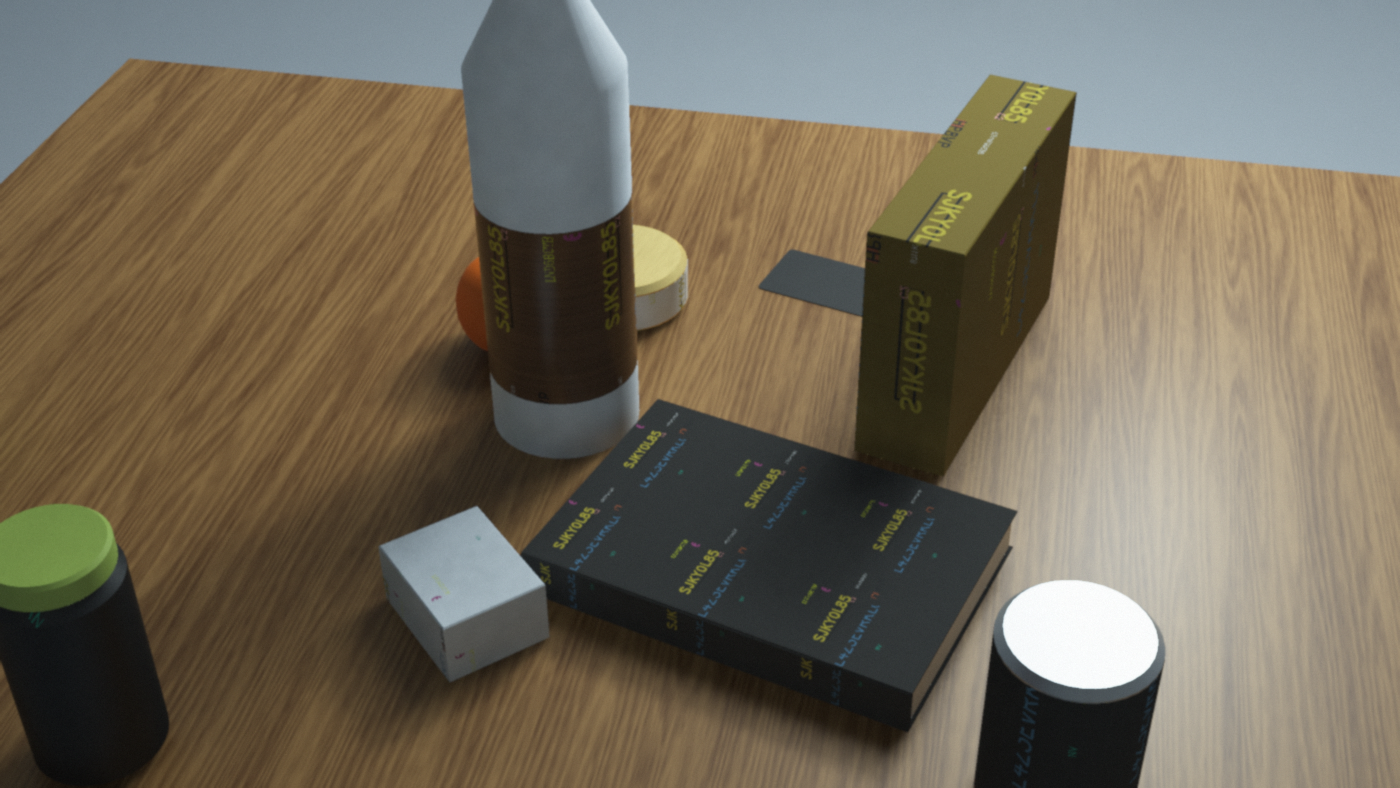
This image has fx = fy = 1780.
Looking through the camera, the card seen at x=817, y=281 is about 1.19 m away.
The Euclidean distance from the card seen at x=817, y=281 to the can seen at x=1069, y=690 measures 0.50 m.
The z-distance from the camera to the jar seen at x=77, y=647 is 0.79 m.
